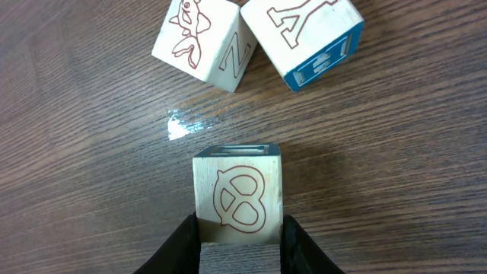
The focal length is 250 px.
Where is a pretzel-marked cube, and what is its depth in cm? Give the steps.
Pixel: (237, 173)
Endpoints: (195, 195), (281, 193)
Size in the image = sqrt((281 - 195)^2 + (195 - 193)^2) = 86 px
Real size: about 2.9 cm
Depth = focal length * real size / size in the image = 250 * 2.9 / 86 = 8.4 cm
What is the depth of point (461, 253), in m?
0.09
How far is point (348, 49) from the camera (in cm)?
9.3
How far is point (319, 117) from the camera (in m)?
0.11
